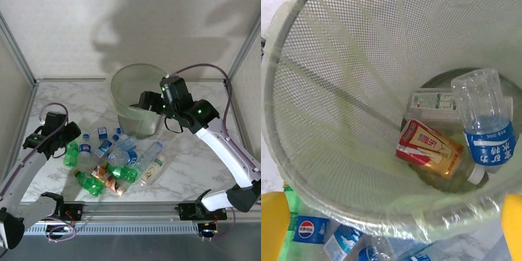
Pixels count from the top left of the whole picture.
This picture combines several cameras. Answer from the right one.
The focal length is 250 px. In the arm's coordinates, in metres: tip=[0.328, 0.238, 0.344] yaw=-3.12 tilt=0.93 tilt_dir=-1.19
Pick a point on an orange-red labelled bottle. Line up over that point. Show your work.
Orange-red labelled bottle: pixel (429, 149)
Where the gripper would land: (433, 211)
Error right in the picture ≈ -0.066 m
Error up in the picture ≈ 0.091 m
Picture right, in the arm's axes = (cos(yaw), sin(yaw)) = (cos(-3.12), sin(-3.12)) = (-1.000, -0.022)
Picture up, in the arm's axes = (-sin(yaw), cos(yaw)) = (0.022, -1.000)
Move = error right × picture right + error up × picture up = -0.066 × (-1.000, -0.022) + 0.091 × (0.022, -1.000) = (0.068, -0.090) m
Goal = tip + move = (0.328, 0.238) + (0.068, -0.090) = (0.396, 0.148) m
Distance to move = √(0.068² + (-0.090)²) = 0.113 m
Lined up to begin with (within 0.02 m)? 0.113 ≥ 0.02, so no
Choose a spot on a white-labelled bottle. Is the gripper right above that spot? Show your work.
White-labelled bottle: pixel (432, 102)
Where the gripper would land: (433, 211)
Error right in the picture ≈ -0.058 m
Error up in the picture ≈ 0.165 m
Picture right, in the arm's axes = (cos(yaw), sin(yaw)) = (cos(-3.12), sin(-3.12)) = (-1.000, -0.022)
Picture up, in the arm's axes = (-sin(yaw), cos(yaw)) = (0.022, -1.000)
Move = error right × picture right + error up × picture up = -0.058 × (-1.000, -0.022) + 0.165 × (0.022, -1.000) = (0.062, -0.164) m
Goal = tip + move = (0.328, 0.238) + (0.062, -0.164) = (0.390, 0.074) m
Distance to move = √(0.062² + (-0.164)²) = 0.175 m
Lined up (within 0.02 m)? 0.175 ≥ 0.02, so no
